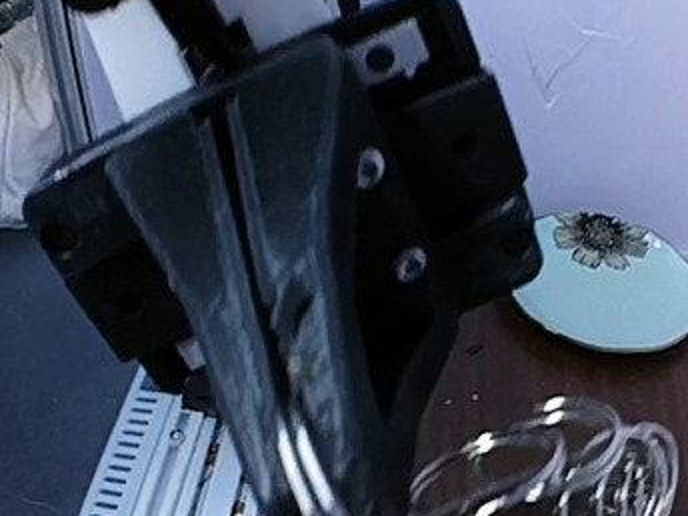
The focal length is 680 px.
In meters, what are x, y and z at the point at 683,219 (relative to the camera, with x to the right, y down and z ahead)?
(0.378, -0.046, 0.695)

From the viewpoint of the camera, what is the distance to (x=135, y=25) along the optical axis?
0.135 meters

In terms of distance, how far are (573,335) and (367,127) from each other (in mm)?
483

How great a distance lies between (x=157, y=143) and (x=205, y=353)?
4.7 cm

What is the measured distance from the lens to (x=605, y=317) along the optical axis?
577 millimetres

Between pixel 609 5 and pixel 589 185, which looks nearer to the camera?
pixel 609 5

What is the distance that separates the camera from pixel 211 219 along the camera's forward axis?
9.7cm

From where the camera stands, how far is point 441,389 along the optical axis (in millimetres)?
528

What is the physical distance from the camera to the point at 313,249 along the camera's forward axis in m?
0.086

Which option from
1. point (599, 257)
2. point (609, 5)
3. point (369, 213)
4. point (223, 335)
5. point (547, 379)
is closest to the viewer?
point (223, 335)

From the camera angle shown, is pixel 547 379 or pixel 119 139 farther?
pixel 547 379

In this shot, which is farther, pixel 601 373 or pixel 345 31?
pixel 601 373

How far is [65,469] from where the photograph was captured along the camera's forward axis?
468 mm

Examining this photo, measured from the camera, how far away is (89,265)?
0.435ft

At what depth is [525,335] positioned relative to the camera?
57.4 cm

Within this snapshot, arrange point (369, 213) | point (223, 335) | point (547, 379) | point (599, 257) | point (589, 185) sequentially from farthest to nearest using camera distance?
point (589, 185) > point (599, 257) > point (547, 379) > point (369, 213) > point (223, 335)

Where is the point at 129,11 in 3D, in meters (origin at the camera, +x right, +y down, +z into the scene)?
(-0.046, -0.052, 0.133)

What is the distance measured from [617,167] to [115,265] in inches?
25.01

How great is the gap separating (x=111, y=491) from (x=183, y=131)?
16.37 inches

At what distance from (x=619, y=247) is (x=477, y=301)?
561 mm

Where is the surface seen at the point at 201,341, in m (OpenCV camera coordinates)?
(-0.018, 0.010, 0.085)

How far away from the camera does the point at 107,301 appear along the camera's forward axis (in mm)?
144
